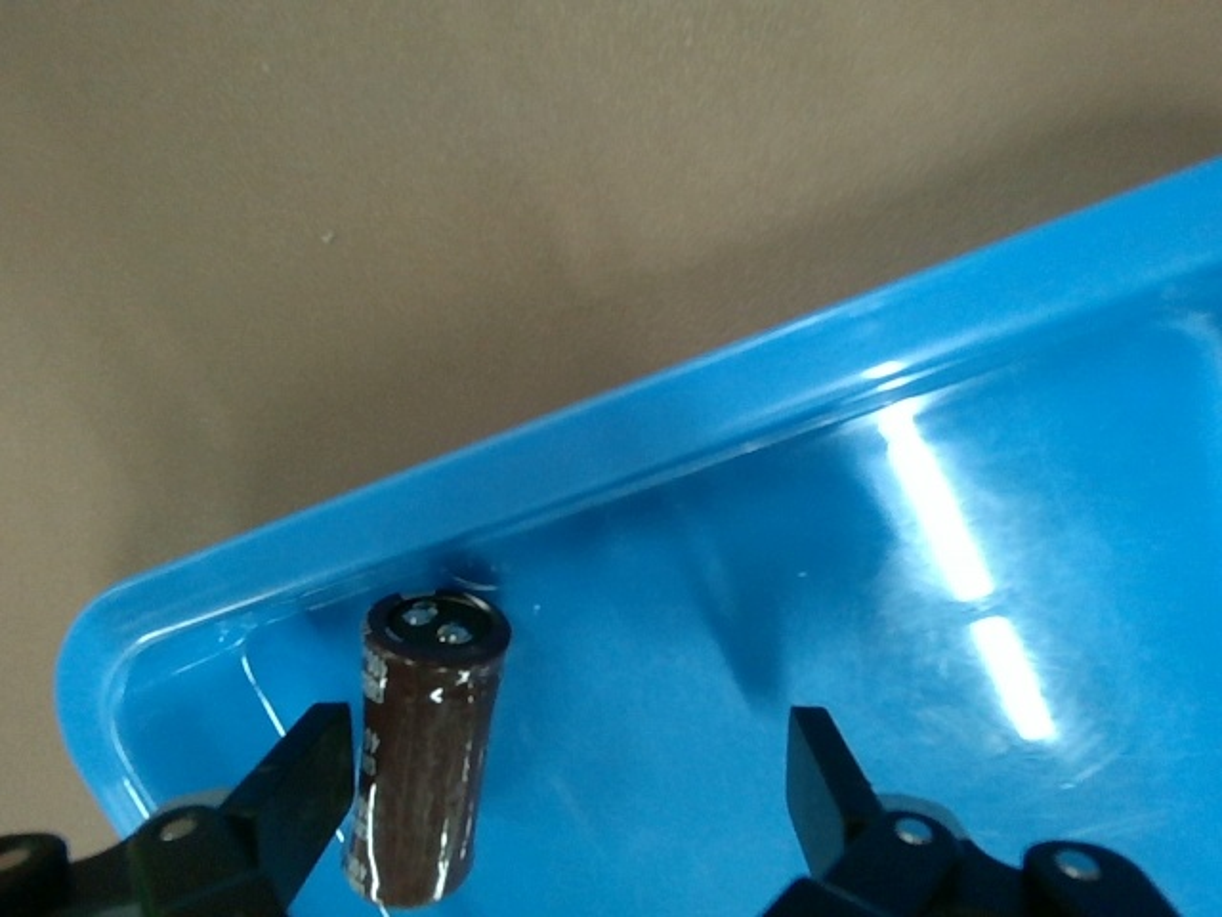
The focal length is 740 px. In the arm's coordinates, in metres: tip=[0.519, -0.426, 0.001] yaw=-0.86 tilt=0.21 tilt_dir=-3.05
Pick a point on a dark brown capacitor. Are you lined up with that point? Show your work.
Dark brown capacitor: pixel (434, 648)
Spot straight below the gripper: (574, 734)
Offset right in the image ≈ -0.022 m
Offset up in the image ≈ 0.032 m
Image right, in the arm's axes = (cos(yaw), sin(yaw)) = (cos(-0.86), sin(-0.86)) = (0.652, -0.758)
Image up, in the arm's axes = (-sin(yaw), cos(yaw)) = (0.758, 0.652)
Move = offset right × image right + offset up × image up = -0.022 × (0.652, -0.758) + 0.032 × (0.758, 0.652) = (0.010, 0.038) m
Goal = tip + move = (0.519, -0.426) + (0.010, 0.038) = (0.529, -0.388) m
Length of the move = √(0.010² + 0.038²) = 0.039 m
Lined up (within 0.02 m)? 0.039 ≥ 0.02, so no
